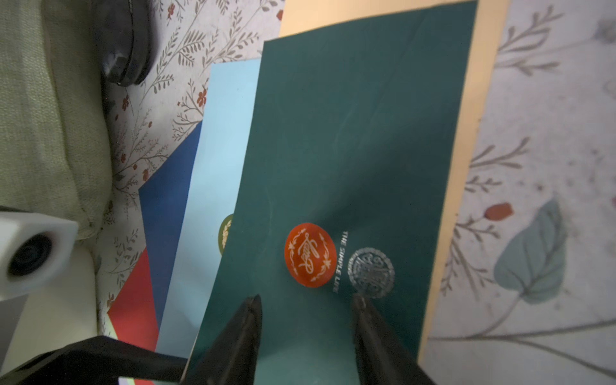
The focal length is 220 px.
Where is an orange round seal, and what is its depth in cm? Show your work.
Location: (309, 246)
Opposite edges: (285, 255), (336, 255)
Size in pixels = 336 - 285 = 51 px
True size: about 2.7 cm
Distance from the camera = focal length * true size / size in pixels = 220 * 2.7 / 51 = 11.6 cm
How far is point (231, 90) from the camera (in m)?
0.158
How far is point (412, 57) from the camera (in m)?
0.098
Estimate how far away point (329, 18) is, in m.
0.123
